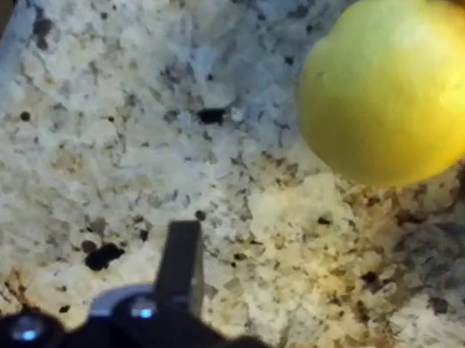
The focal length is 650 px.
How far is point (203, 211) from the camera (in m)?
0.274
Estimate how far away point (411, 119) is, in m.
0.188
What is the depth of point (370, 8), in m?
0.197
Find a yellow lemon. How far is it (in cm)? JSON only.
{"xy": [401, 85], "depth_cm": 18.7}
